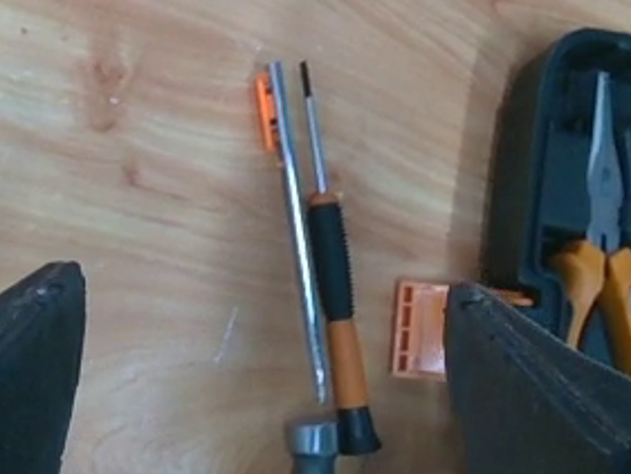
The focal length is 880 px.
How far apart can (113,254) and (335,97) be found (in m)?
0.105

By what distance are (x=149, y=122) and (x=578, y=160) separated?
16.9 centimetres

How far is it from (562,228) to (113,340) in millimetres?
174

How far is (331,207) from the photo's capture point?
1.046ft

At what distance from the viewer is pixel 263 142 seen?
321mm

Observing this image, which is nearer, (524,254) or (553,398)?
(553,398)

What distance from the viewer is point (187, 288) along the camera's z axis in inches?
12.04

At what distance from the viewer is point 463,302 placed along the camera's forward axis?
0.139 metres

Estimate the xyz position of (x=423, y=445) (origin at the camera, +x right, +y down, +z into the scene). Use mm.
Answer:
(41, 79, 342)

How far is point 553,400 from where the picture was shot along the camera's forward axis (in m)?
0.095

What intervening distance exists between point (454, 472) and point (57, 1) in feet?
0.752

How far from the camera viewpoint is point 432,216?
351mm

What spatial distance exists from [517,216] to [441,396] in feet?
0.248

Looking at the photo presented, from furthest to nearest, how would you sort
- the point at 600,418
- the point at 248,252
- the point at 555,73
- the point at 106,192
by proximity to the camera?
1. the point at 555,73
2. the point at 248,252
3. the point at 106,192
4. the point at 600,418

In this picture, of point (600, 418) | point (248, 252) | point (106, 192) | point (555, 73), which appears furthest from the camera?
point (555, 73)

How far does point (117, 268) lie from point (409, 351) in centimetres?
11.3

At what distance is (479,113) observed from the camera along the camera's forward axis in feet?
1.194

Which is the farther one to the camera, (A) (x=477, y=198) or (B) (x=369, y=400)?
(A) (x=477, y=198)

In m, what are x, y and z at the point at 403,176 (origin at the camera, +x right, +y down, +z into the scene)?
(0.034, -0.024, 0.346)

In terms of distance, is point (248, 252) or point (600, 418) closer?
point (600, 418)

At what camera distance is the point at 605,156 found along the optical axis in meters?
0.358

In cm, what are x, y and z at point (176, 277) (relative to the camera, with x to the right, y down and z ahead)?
(-4.9, 1.4, 30.5)

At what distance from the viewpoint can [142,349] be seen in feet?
0.977
